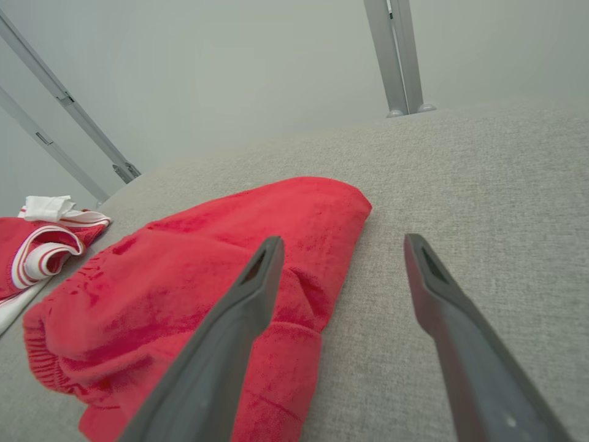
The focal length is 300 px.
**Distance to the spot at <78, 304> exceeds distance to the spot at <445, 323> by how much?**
Depth difference is 99 millimeters.

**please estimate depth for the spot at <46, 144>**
Looks like 800 millimeters.

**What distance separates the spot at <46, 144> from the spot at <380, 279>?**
My estimate is 936 millimeters.

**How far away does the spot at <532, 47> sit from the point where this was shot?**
Close to 440 millimeters.

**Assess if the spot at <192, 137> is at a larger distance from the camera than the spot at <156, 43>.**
Yes

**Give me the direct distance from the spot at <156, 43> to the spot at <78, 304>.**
About 772 millimeters apart.

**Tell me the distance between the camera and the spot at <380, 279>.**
The spot at <380, 279> sits about 170 millimeters away.

